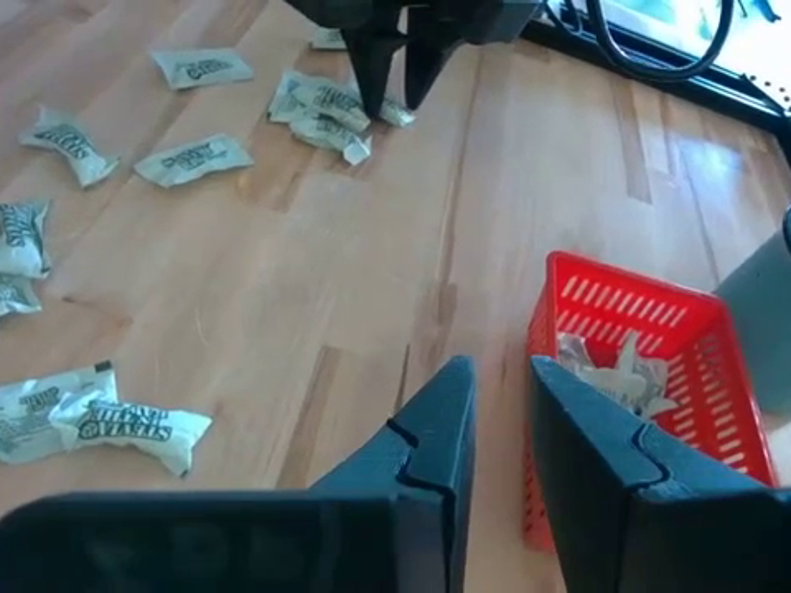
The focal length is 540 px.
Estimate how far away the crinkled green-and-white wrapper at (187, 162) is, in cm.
30.6
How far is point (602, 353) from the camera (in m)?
0.326
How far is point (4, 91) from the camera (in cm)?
30.7
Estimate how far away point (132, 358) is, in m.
0.243
